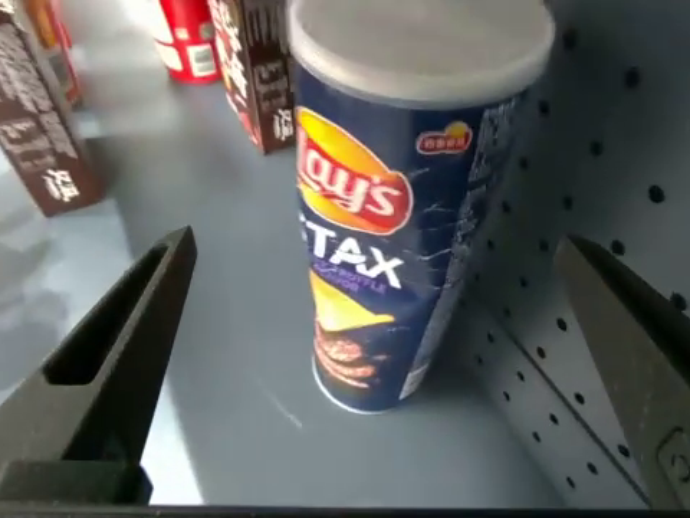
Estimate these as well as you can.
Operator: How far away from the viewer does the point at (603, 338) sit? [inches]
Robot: It's about 3.9 inches away.
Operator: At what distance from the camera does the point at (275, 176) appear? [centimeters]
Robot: Somewhere near 39.0 centimeters.
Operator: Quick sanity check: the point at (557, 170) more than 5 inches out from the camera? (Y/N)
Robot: Y.
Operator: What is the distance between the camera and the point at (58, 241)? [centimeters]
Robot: Approximately 34.8 centimeters.
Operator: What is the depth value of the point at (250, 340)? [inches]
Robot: Roughly 11.8 inches.
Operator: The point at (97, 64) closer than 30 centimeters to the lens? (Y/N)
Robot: N.
